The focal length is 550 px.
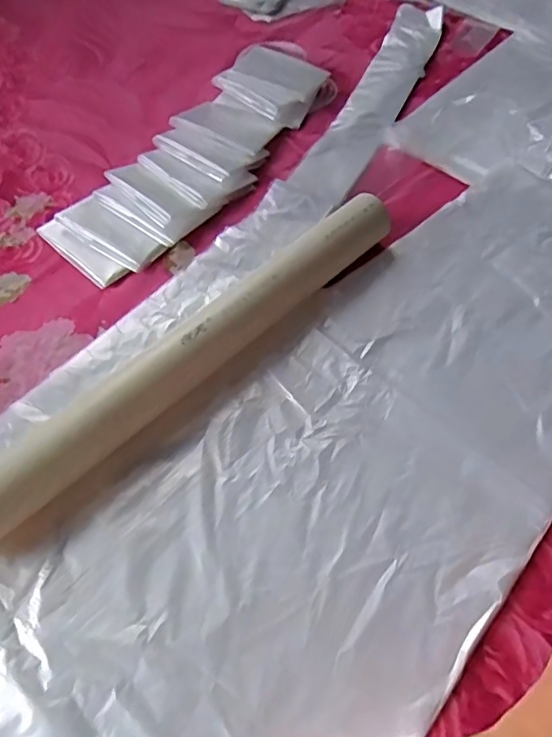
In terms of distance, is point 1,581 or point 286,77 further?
point 286,77

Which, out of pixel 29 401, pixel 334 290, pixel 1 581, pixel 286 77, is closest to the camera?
pixel 1 581

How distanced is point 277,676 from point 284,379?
0.18m

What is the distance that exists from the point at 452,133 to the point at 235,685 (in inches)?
18.25

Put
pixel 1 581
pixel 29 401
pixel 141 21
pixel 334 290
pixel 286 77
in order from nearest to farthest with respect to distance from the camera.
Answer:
pixel 1 581 → pixel 29 401 → pixel 334 290 → pixel 286 77 → pixel 141 21

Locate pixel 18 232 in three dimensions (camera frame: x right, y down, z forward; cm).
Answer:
(-20.9, -11.0, 44.4)

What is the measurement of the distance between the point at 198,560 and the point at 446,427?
17.6 cm

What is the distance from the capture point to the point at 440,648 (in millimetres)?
293

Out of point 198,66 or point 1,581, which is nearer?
point 1,581

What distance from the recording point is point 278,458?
347 mm

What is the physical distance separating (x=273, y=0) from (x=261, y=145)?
247 mm

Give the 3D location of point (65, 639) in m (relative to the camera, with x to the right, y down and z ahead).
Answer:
(-0.112, 0.144, 0.290)

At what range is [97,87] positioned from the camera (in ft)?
1.80

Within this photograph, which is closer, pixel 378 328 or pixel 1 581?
pixel 1 581

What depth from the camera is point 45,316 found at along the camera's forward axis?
403 millimetres

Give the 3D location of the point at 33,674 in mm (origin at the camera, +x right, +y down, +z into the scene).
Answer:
(-125, 158, 281)

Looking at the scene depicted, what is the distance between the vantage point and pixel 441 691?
0.28m

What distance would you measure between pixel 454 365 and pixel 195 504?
198mm

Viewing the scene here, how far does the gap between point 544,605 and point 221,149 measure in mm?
412

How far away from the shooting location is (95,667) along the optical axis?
11.23 inches

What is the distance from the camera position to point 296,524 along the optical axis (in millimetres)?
327

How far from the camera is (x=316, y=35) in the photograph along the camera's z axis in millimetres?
575

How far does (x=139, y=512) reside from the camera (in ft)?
1.06
